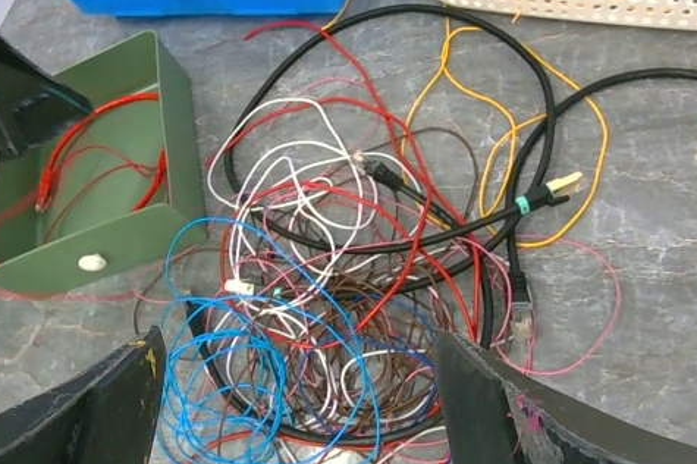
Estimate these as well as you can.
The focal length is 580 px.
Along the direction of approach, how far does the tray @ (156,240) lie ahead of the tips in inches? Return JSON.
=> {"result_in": 9.4}
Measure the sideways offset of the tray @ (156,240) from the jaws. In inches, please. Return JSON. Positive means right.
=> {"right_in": -4.7}
